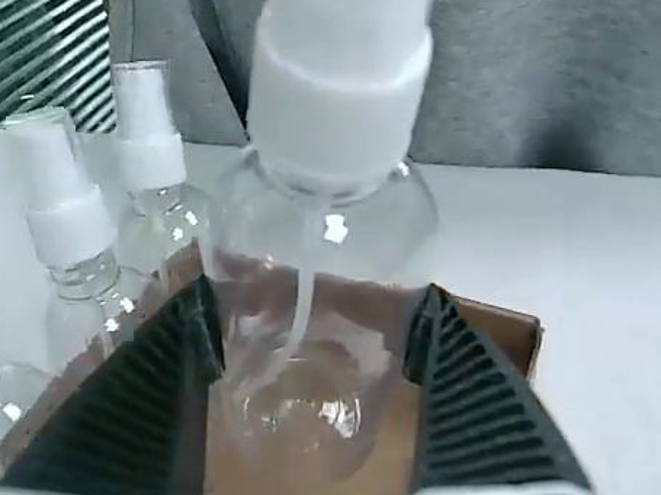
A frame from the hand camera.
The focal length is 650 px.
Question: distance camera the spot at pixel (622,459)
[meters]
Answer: 0.265 m from the camera.

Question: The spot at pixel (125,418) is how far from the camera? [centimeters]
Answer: 9.7 cm.

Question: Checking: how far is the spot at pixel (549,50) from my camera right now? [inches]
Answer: The depth is 14.4 in.

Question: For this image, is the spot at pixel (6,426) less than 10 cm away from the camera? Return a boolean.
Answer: False

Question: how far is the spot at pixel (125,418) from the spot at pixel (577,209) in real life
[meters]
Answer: I get 0.352 m.

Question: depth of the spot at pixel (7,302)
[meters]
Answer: That's 0.365 m.

